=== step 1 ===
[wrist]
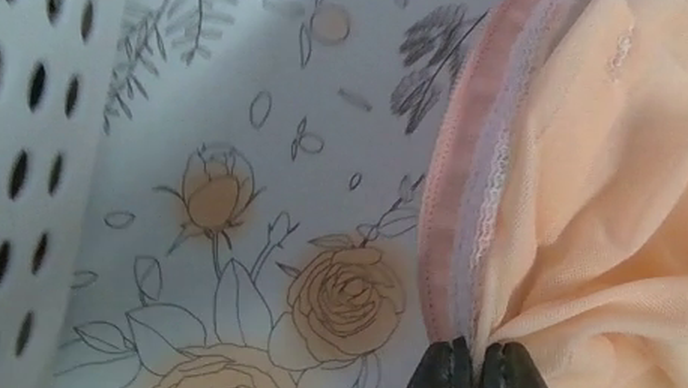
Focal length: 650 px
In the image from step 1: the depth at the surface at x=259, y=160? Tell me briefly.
6.2 in from the camera.

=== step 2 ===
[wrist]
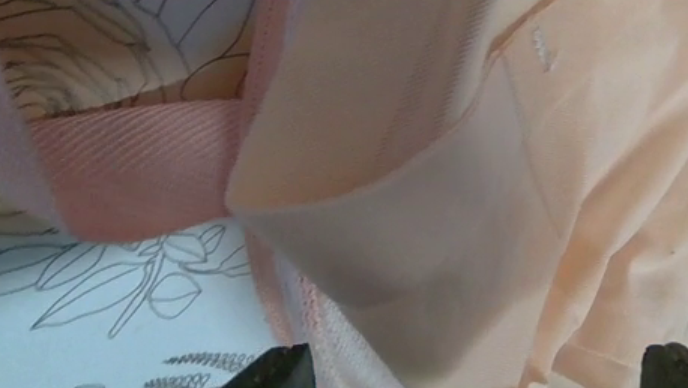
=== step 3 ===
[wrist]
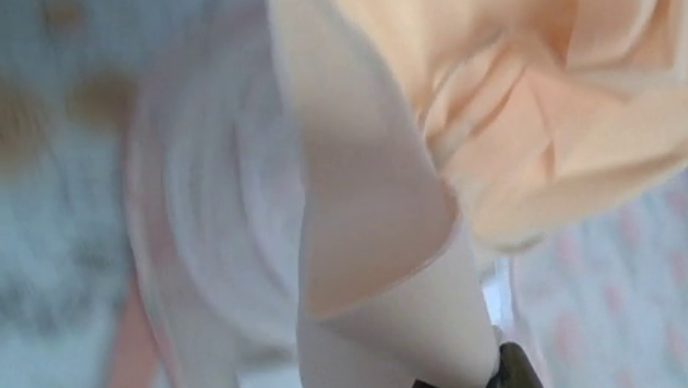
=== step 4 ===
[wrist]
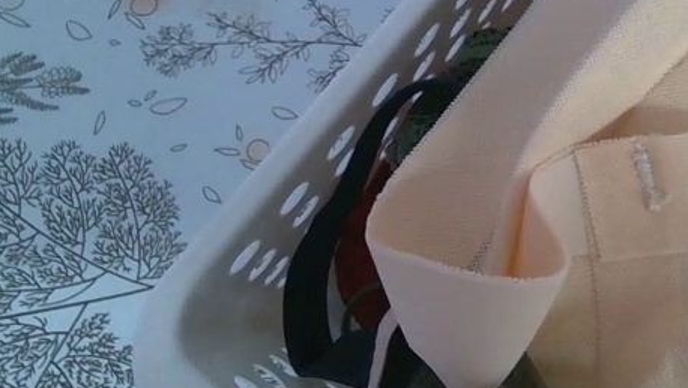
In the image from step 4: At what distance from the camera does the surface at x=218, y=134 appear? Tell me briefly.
I'd estimate 8.4 in.

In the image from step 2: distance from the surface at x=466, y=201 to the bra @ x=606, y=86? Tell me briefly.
1.5 in or so.

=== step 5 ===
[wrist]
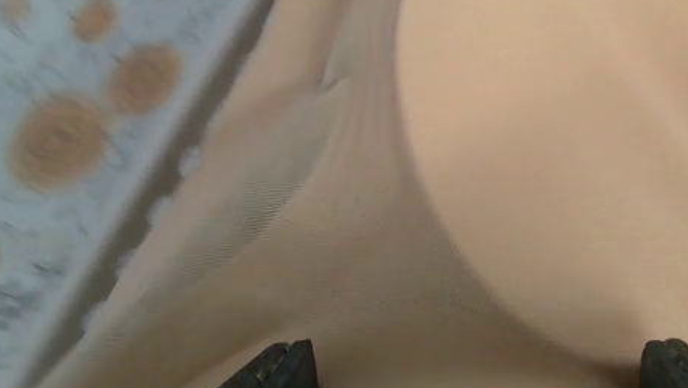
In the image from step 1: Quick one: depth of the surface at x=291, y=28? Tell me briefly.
That's 6.1 in.

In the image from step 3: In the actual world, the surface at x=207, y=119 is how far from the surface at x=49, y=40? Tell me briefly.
It's about 2.6 in.

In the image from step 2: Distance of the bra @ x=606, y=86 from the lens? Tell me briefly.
Around 4.1 in.

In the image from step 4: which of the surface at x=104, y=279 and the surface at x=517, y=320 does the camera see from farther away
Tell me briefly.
Probably the surface at x=104, y=279.

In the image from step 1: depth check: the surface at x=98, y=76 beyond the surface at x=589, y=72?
yes

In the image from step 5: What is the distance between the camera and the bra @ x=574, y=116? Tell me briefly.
The camera is 3.8 in from the bra @ x=574, y=116.

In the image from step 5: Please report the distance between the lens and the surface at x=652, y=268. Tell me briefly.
Roughly 3.6 in.

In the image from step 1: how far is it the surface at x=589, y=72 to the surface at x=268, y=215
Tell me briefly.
Somewhere around 3.1 in.

